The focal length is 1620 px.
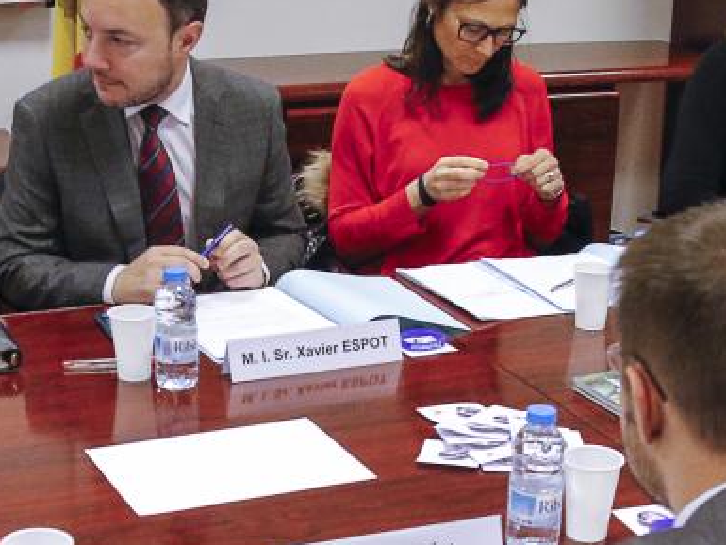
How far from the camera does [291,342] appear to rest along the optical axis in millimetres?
2433

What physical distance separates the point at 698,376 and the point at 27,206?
195cm

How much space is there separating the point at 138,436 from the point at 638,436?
37.5 inches

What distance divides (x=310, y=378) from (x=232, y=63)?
256 centimetres

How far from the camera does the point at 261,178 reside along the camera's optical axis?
319cm

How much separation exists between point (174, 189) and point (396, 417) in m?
1.01

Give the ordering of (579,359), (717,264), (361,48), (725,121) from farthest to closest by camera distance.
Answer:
(361,48)
(725,121)
(579,359)
(717,264)

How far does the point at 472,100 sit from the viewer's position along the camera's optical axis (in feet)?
11.2

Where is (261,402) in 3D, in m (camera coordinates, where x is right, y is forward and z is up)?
(-0.14, 2.32, -0.19)

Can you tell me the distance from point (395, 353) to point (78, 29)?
6.48 feet

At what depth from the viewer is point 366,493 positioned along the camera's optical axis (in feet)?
6.59

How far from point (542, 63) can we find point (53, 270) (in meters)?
2.45

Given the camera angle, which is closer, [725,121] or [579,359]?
[579,359]

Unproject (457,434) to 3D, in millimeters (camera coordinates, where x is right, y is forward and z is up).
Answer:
(128, 2188, -220)

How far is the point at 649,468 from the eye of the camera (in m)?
1.40

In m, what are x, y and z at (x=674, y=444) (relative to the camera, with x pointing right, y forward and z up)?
(0.26, 1.35, -0.14)

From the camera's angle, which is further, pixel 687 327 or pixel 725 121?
pixel 725 121

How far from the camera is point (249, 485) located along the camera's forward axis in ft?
6.63

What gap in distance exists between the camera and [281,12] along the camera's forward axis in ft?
15.9

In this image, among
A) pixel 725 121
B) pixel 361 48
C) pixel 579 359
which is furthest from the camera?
pixel 361 48

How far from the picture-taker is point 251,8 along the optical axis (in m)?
4.82

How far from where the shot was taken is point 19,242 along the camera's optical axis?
119 inches
